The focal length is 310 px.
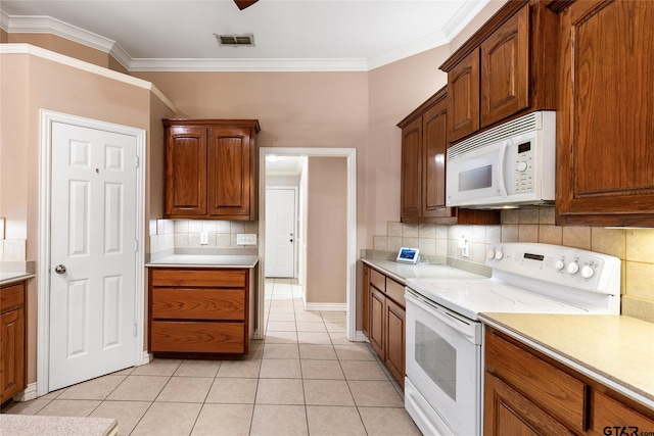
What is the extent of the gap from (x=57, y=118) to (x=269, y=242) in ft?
16.3

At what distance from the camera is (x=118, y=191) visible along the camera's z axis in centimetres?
263

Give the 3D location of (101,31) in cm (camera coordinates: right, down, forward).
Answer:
(-206, -171, 287)

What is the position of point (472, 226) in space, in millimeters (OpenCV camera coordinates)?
(1133, 64, 2447)

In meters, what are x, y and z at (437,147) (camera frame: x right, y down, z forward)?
(0.83, -0.53, 2.35)

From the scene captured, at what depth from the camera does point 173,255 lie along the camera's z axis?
10.9ft

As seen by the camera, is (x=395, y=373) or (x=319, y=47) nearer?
(x=395, y=373)

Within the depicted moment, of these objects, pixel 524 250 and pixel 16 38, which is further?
pixel 16 38

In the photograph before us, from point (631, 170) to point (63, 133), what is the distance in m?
3.28

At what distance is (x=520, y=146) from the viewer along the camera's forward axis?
1438 millimetres

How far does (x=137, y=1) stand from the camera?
2.47m

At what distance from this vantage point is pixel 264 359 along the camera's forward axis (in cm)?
288

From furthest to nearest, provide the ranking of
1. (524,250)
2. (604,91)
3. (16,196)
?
1. (16,196)
2. (524,250)
3. (604,91)

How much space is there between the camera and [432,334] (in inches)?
68.2

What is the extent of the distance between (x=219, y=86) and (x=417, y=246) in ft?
8.81

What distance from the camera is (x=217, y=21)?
2.75 m

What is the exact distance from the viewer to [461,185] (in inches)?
76.2

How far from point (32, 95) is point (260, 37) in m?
1.84

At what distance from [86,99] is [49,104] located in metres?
0.24

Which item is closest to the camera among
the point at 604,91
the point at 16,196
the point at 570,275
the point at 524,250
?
the point at 604,91

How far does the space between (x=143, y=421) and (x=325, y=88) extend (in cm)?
327

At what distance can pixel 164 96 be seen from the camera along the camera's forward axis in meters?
3.07

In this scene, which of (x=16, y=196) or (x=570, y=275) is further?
(x=16, y=196)
